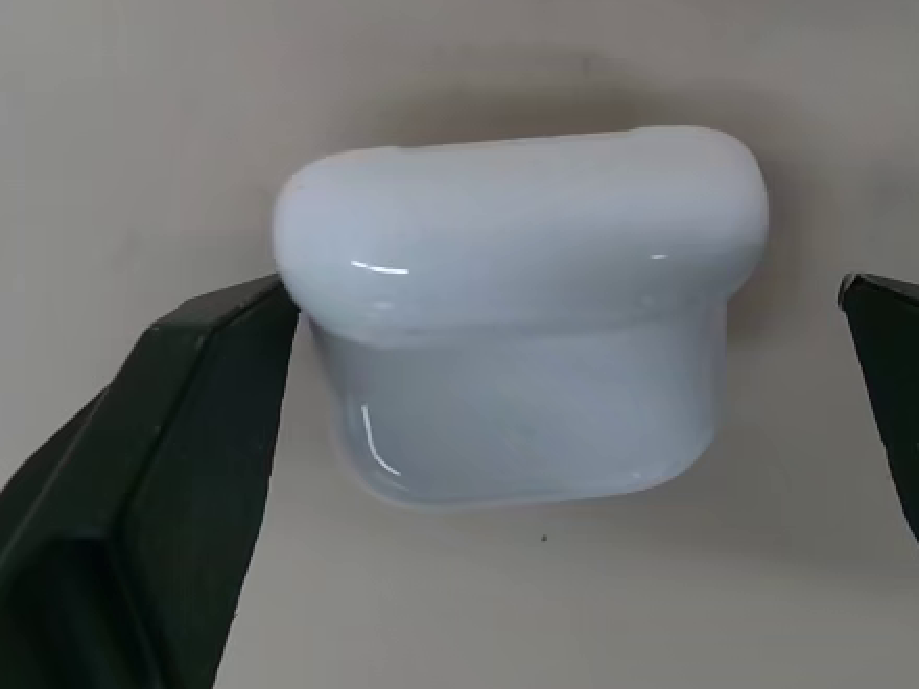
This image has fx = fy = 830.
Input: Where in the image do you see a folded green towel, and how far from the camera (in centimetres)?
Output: no folded green towel in this image
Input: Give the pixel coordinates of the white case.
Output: (x=519, y=312)
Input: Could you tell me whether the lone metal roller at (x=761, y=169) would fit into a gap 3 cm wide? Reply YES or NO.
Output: no lone metal roller visible
